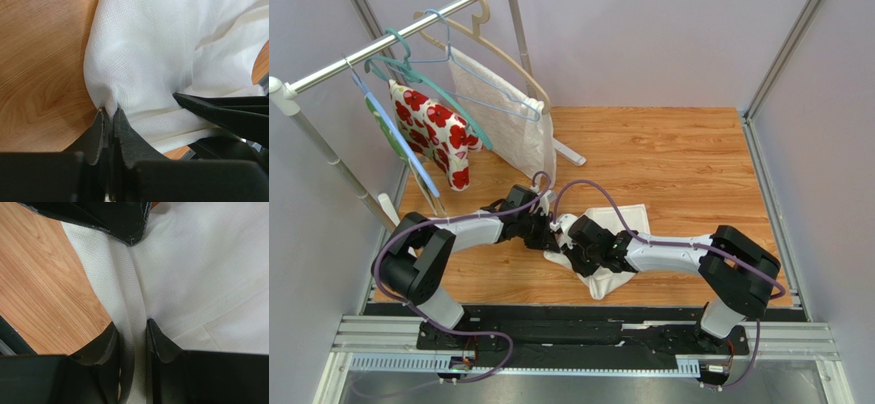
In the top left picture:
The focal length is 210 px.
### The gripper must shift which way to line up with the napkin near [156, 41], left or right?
right

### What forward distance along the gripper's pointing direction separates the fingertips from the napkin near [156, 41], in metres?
~0.043 m

